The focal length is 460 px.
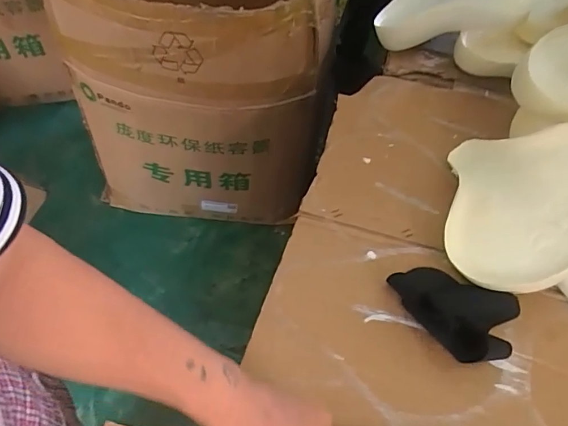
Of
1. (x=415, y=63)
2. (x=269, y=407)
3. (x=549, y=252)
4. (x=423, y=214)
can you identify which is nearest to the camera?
(x=269, y=407)

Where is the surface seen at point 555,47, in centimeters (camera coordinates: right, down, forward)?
(40.0, -24.4, 67.5)

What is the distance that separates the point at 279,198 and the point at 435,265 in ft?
2.308

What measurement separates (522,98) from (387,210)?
27.1 centimetres

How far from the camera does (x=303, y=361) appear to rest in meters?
0.546

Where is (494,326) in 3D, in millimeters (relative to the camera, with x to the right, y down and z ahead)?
(263, 141, 571)

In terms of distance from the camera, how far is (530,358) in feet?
1.853

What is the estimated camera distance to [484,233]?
615 millimetres

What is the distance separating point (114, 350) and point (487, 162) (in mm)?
558

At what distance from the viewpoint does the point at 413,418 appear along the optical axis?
20.49 inches

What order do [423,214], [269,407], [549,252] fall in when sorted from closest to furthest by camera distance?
[269,407], [549,252], [423,214]

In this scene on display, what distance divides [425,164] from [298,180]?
542 mm

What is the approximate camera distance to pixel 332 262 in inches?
25.16

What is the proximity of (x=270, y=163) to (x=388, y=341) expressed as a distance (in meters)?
0.668

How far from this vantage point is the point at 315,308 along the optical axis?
1.952 feet

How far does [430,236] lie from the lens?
651 millimetres

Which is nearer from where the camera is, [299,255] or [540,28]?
[299,255]

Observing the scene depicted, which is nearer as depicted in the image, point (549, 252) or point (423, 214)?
point (549, 252)

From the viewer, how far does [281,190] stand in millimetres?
1260

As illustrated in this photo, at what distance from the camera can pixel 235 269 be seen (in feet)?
4.500

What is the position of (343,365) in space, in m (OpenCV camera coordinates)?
(0.072, 0.184, 0.551)

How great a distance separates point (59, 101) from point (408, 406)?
5.031 ft
